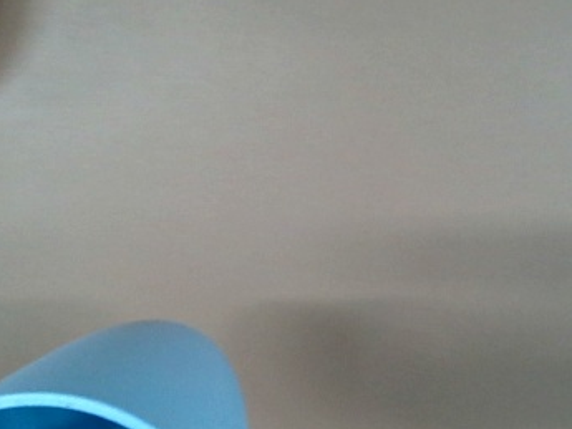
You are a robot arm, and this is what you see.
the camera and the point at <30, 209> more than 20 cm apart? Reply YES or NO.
YES
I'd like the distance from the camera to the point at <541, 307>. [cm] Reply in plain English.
The camera is separated from the point at <541, 307> by 34.8 cm.
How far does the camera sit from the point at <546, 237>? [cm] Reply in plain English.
The z-distance from the camera to the point at <546, 237> is 34.4 cm.
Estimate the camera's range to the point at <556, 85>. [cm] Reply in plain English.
From the viewpoint of this photo, the point at <556, 85> is 33.5 cm away.
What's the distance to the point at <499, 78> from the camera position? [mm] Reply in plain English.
Along the camera's viewing axis, the point at <499, 78> is 336 mm out.
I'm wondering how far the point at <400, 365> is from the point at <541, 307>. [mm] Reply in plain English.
distance from the point at <541, 307> to the point at <400, 365> is roughly 83 mm
